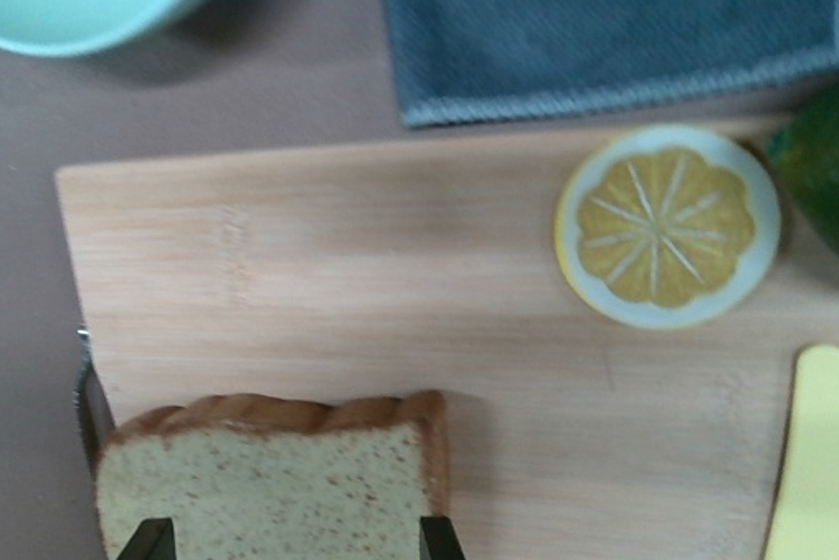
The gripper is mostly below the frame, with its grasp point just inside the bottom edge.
In the wrist cam, what up/down offset separates the end effector's pointing axis from the lemon slice at (663, 225)?
A) 8 cm down
B) 8 cm up
B
How far are you from the yellow knife at (800, 522)? Measure from the fingertips.
A) 8 cm
B) 16 cm
B
Where does the lemon slice at (663, 225) sit, left or right, with respect to the gripper?
A) left
B) right
B
Is the lemon slice at (663, 225) still farther away than 1.3 cm along the line the tool tip is pointing?
A) No
B) Yes
B
